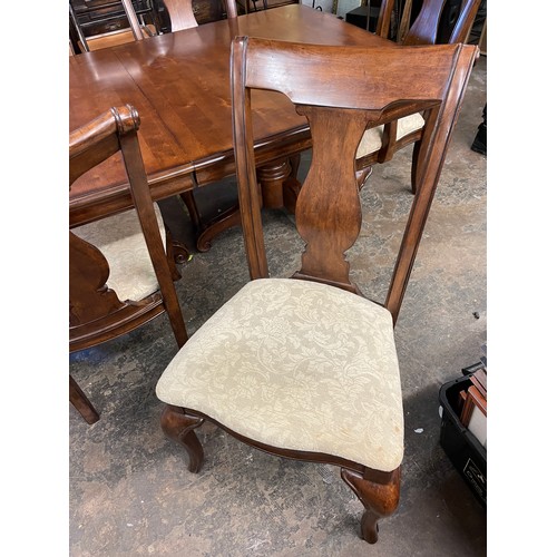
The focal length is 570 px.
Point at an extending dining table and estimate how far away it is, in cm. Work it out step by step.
Location: (194, 107)
Edge pixels: (71, 187), (377, 36)
Span in pixels = √((377 - 71)² + (187 - 36)²) = 341 px
Actual span ≈ 106.5 cm
Distance from the camera = focal length × actual span / span in pixels = 570 × 106.5 / 341 = 178.0 cm
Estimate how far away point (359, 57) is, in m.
1.282
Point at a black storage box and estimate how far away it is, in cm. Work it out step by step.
Location: (462, 440)
Edge pixels: (446, 383), (484, 506)
Span in pixels = √((484 - 446)² + (506 - 383)²) = 129 px
Actual span ≈ 35.8 cm
Distance from the camera = focal length × actual span / span in pixels = 570 × 35.8 / 129 = 158.2 cm
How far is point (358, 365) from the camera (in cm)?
131.5
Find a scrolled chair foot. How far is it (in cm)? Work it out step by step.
Location: (374, 497)
Edge pixels: (371, 470), (374, 543)
Span in pixels = √((374 - 371)² + (543 - 470)²) = 73 px
Actual span ≈ 16.1 cm
Distance from the camera = focal length × actual span / span in pixels = 570 × 16.1 / 73 = 125.7 cm
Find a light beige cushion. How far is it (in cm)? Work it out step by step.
Location: (296, 372)
Edge pixels: (185, 345), (401, 401)
Span in pixels = √((401 - 185)² + (401 - 345)²) = 223 px
Actual span ≈ 51.8 cm
Distance from the camera = focal length × actual span / span in pixels = 570 × 51.8 / 223 = 132.4 cm
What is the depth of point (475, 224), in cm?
244.8
